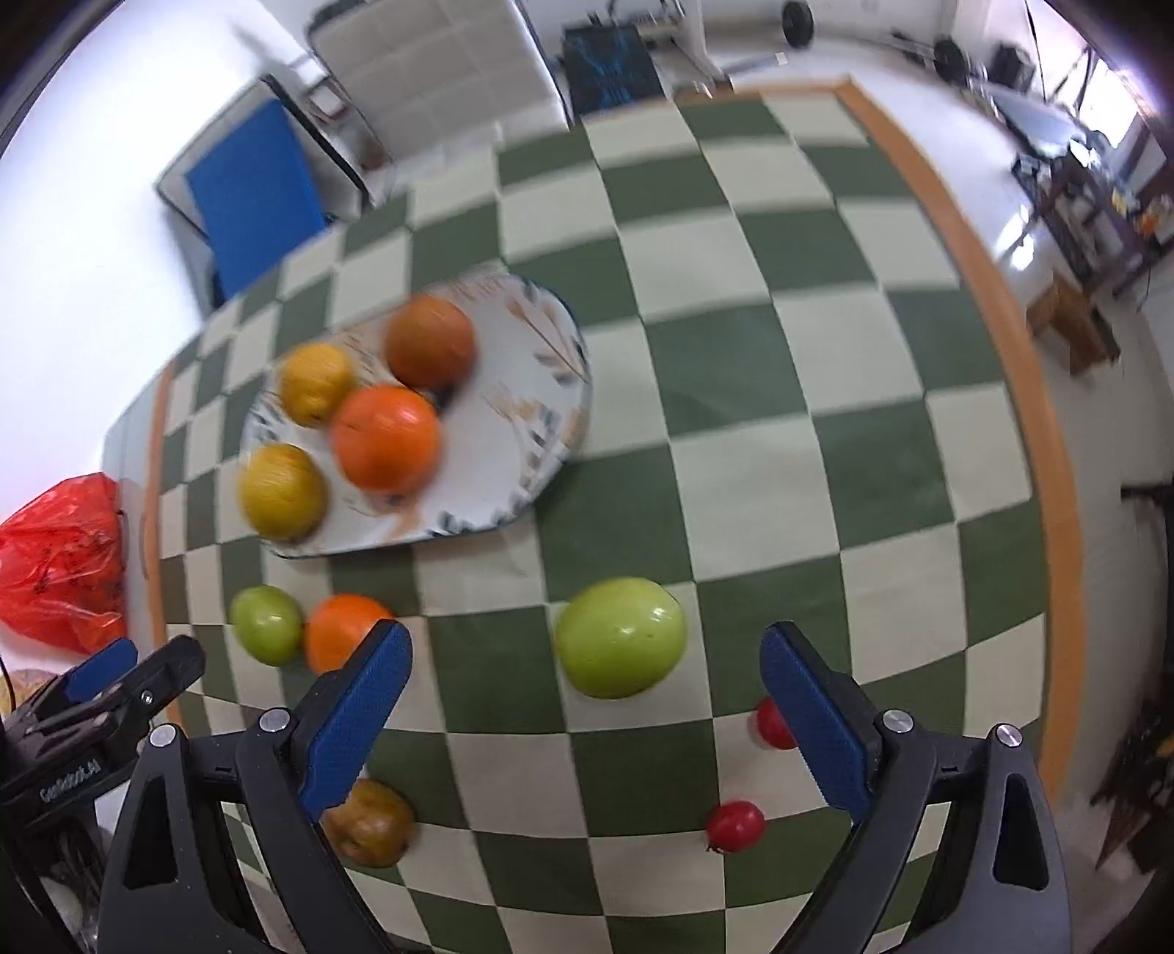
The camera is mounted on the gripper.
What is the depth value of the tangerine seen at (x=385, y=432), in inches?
~8.4 inches

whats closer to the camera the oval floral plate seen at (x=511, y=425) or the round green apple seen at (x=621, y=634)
The round green apple

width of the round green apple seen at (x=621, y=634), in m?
~0.057 metres

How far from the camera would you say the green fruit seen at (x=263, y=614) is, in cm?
~23.8 centimetres

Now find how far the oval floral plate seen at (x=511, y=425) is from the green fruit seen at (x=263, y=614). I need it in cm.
~20.9 centimetres

